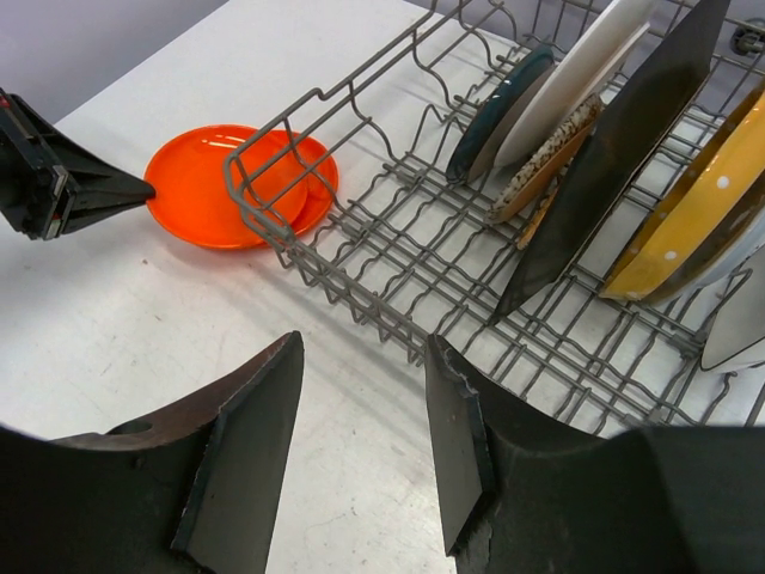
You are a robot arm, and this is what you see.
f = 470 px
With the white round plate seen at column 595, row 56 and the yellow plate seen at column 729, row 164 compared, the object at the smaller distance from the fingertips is the yellow plate.
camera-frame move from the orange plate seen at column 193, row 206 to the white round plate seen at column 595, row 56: 33.0 centimetres to the right, 8.2 centimetres up and 12.0 centimetres back
